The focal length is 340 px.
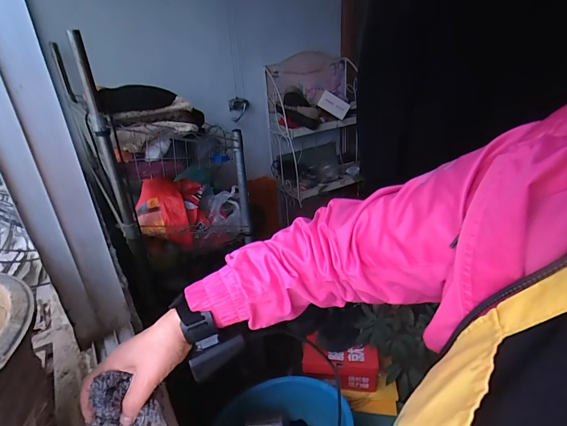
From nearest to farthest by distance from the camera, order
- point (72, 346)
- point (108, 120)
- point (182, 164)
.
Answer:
point (72, 346), point (108, 120), point (182, 164)

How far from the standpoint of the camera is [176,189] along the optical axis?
36.75 inches

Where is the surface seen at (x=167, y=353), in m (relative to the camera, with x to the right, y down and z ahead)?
(-0.124, 0.150, 0.368)

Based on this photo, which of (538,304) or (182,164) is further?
(182,164)

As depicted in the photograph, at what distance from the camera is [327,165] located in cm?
187.9

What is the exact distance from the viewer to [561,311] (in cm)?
18.8

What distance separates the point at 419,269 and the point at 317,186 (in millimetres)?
1459

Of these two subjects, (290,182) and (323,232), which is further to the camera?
(290,182)

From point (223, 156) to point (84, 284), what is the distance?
0.51 metres

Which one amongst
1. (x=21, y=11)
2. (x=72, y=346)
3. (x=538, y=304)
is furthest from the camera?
(x=72, y=346)

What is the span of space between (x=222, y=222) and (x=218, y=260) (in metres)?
0.16

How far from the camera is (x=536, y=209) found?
20.5 cm

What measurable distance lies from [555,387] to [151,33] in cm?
123.5

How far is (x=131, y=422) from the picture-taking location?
36.2 centimetres

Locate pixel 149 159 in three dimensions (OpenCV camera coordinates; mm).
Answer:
(-317, -126, 814)

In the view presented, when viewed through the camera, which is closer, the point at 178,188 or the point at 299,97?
the point at 178,188

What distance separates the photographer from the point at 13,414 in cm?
29.5

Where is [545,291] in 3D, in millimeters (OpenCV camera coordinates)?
(150, 45, 197)

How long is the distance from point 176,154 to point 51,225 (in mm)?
406

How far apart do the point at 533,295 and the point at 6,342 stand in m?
0.39

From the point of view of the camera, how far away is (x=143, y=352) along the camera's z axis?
36.6cm

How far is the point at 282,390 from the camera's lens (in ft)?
3.34

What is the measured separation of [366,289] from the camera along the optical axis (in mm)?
364
